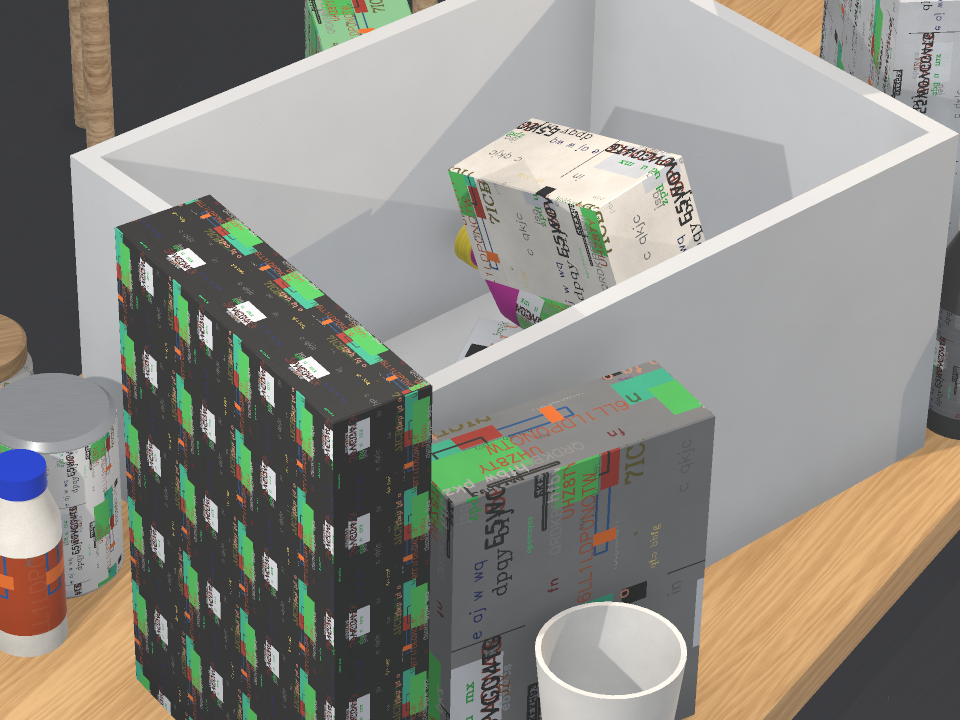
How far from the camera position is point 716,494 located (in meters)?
2.022

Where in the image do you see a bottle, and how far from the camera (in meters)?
(30,558), 1.934 meters

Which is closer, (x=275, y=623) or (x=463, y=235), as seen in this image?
(x=275, y=623)

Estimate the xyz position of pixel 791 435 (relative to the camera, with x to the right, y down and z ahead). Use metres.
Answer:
(0.178, 0.043, 2.046)

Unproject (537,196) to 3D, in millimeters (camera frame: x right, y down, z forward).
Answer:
(33, -94, 2046)

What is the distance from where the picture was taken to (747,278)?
6.389ft

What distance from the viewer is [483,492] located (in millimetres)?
1770

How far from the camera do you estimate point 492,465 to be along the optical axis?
1.788 m

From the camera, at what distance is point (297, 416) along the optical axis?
168.5 centimetres

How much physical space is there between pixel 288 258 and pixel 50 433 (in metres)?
0.232

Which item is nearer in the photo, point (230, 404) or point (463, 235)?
point (230, 404)

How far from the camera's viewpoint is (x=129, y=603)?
79.25 inches

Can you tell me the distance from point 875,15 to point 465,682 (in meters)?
0.520

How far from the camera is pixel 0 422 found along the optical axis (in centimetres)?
196.6

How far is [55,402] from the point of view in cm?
198.2

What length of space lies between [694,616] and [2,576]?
0.376 metres

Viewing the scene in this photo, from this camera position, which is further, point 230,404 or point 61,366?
point 61,366

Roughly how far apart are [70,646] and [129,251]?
0.967ft
